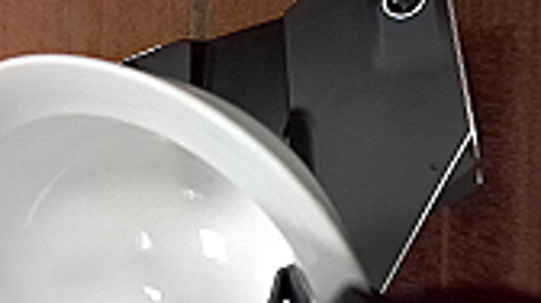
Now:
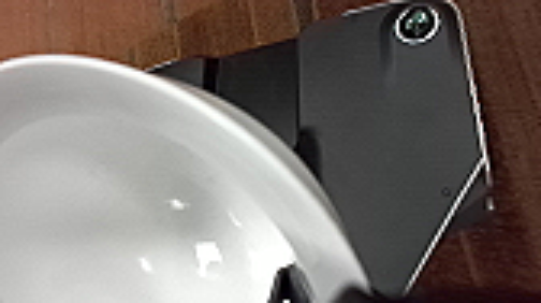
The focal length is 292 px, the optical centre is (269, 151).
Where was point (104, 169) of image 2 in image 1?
[70, 168]
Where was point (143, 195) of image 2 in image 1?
[106, 197]
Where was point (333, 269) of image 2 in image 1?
on the gripper
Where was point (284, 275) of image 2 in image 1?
on the gripper
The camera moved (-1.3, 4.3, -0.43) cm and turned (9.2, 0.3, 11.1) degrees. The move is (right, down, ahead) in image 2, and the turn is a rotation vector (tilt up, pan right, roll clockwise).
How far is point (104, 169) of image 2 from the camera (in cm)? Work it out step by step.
Match in image 1: (70, 168)
Lens distortion: small
With the camera's turn undone = (70, 168) rotated by (-9.2, -0.3, -11.1) degrees = (73, 256)
Disparity in y = 256 − 169 = 87 px
Pixels from centre = 256 − 151 = 105 px
Depth = (focal length × move down − pixels from centre × move ahead) / disparity = (292 × 4.3 − 105 × (-0.43)) / 87 = (1255.6 − (-45.15)) / 87 = 1300.75 / 87 = 15.0 cm
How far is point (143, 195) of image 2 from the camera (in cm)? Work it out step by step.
Match in image 1: (106, 197)
Lens distortion: small
With the camera's turn undone = (106, 197) rotated by (-9.2, -0.3, -11.1) degrees = (113, 280)
Disparity in y = 280 − 195 = 85 px
Pixels from centre = 280 − 151 = 129 px
Depth = (focal length × move down − pixels from centre × move ahead) / disparity = (292 × 4.3 − 129 × (-0.43)) / 85 = (1255.6 − (-55.47)) / 85 = 1311.07 / 85 = 15.4 cm
